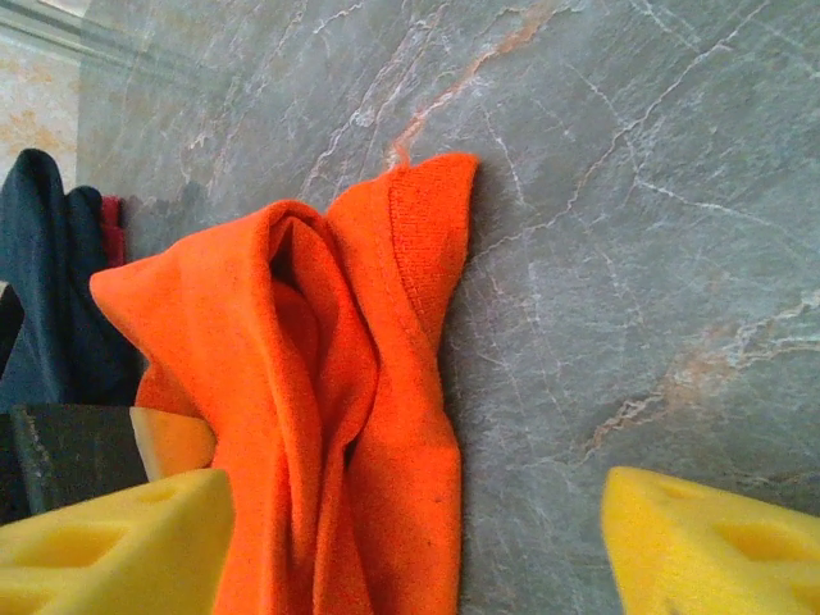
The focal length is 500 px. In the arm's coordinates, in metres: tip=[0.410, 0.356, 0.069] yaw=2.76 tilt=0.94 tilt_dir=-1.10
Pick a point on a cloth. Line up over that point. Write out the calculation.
Cloth: pixel (286, 326)
Going straight down, the gripper lands at: (546, 457)
Error right in the picture ≈ -0.064 m
Error up in the picture ≈ 0.034 m
Picture right, in the arm's axes = (cos(yaw), sin(yaw)) = (cos(2.76), sin(2.76)) = (-0.928, 0.372)
Picture up, in the arm's axes = (-sin(yaw), cos(yaw)) = (-0.372, -0.928)
Move = error right × picture right + error up × picture up = -0.064 × (-0.928, 0.372) + 0.034 × (-0.372, -0.928) = (0.047, -0.055) m
Goal = tip + move = (0.410, 0.356) + (0.047, -0.055) = (0.457, 0.301) m
Length of the move = √(0.047² + (-0.055)²) = 0.072 m
Lined up already (within 0.02 m)? 0.072 ≥ 0.02, so no
